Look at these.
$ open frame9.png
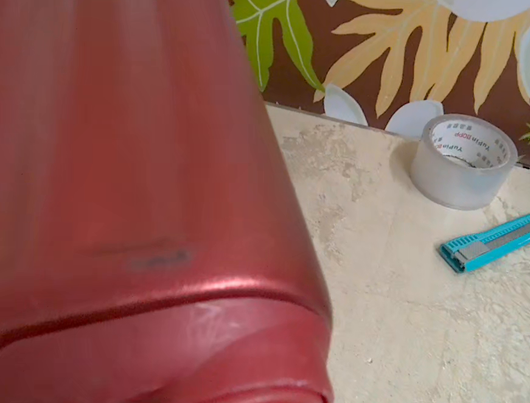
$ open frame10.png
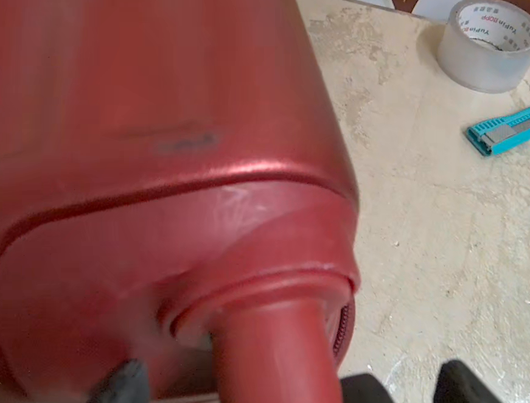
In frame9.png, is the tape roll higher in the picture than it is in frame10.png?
no
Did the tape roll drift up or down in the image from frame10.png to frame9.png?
down
